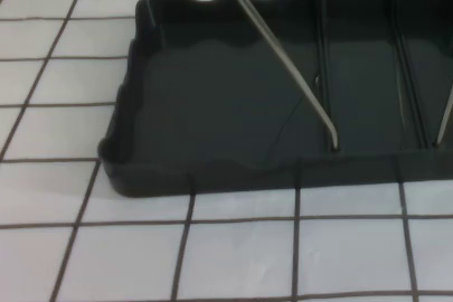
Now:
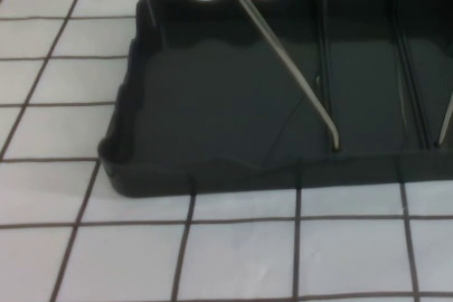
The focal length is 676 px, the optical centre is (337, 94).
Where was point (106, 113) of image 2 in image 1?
[106, 114]
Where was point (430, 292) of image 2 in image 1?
[428, 291]
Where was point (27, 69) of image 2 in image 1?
[27, 70]
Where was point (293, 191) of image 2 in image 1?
[292, 191]
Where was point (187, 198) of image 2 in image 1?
[186, 198]
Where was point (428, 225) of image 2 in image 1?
[427, 224]
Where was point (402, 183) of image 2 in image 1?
[400, 183]
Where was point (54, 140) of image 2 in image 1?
[54, 140]
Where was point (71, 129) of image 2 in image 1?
[70, 129]
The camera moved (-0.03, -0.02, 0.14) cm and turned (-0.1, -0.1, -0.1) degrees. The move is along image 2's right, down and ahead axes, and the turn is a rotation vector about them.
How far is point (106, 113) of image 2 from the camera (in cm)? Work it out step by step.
In image 1: (106, 114)
Lens distortion: small
Corrected for the turn = (106, 114) rotated by (0.1, 0.1, 0.1) degrees = (107, 112)
Disparity in x = 107 - 106 = 1 px, too small to triangulate
Estimated depth ~ 35.1 cm
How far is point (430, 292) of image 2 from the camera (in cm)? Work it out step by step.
In image 1: (428, 291)
Lens distortion: small
Corrected for the turn = (428, 291) rotated by (0.1, 0.1, 0.1) degrees = (429, 290)
Disparity in y = 290 - 292 = -2 px, too small to triangulate
Estimated depth ~ 27.3 cm
